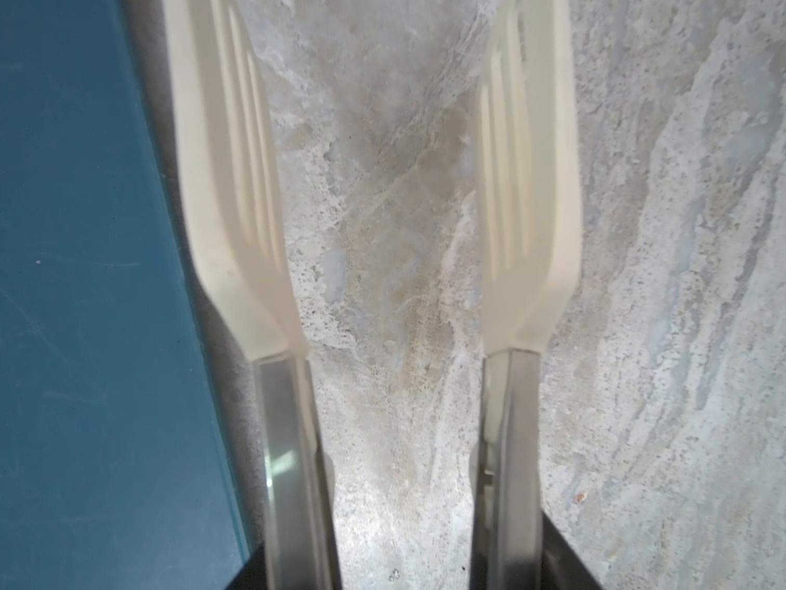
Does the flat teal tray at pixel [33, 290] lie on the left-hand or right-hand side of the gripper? left
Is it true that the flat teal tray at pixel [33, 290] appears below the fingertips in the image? no
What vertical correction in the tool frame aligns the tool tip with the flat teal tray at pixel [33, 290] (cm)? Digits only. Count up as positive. +3.4
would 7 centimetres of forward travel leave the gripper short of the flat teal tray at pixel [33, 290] no
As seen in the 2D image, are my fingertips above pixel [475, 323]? no
